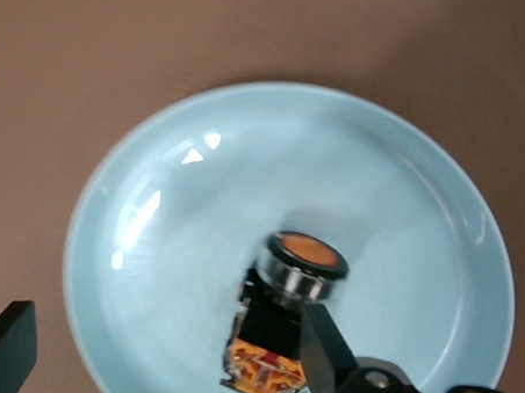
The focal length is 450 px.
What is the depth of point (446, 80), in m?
0.18
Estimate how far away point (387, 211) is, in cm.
18.2
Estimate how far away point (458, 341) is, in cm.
18.3
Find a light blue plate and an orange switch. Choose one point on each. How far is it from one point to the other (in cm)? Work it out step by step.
Light blue plate: pixel (168, 223), depth ~ 20.4 cm
Orange switch: pixel (283, 315), depth ~ 18.2 cm
Offset across the image ~ 5.9 cm
Depth offset = 20.4 - 18.2 = 2.2 cm
Distance = sqrt(offset across the image**2 + depth offset**2) = sqrt(5.9**2 + 2.2**2) = 6.3 cm
